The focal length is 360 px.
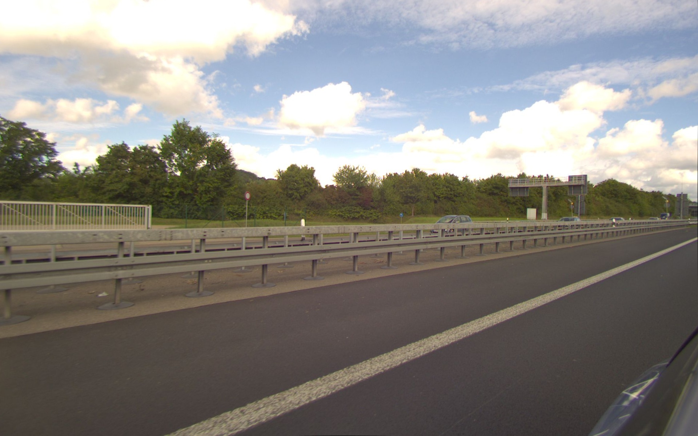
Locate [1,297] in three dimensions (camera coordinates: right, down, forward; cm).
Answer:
(-617, 144, 649)

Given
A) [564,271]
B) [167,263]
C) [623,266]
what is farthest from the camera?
[623,266]

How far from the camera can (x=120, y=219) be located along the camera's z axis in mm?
23291

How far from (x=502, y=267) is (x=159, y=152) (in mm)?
42756

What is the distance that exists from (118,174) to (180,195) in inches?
264

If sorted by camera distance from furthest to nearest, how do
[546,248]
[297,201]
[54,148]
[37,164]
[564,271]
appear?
[297,201], [54,148], [37,164], [546,248], [564,271]

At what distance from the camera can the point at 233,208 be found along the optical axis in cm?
6475

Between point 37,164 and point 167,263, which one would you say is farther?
point 37,164

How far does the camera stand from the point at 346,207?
73.4m

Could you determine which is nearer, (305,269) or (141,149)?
(305,269)

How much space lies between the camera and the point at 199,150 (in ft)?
141

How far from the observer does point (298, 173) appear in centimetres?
7221

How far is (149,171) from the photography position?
148ft

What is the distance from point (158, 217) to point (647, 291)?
44.8m

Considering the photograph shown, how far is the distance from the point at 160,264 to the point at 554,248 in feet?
53.5

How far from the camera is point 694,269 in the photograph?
10.0 m

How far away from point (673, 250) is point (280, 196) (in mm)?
60983

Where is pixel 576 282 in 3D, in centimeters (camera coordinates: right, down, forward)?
(510, 145, 792)

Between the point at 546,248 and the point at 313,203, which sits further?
the point at 313,203

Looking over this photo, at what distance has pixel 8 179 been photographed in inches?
1424

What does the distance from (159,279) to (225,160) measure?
132ft

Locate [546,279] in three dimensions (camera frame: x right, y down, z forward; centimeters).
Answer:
(465, 146, 830)

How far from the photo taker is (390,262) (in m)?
10.4
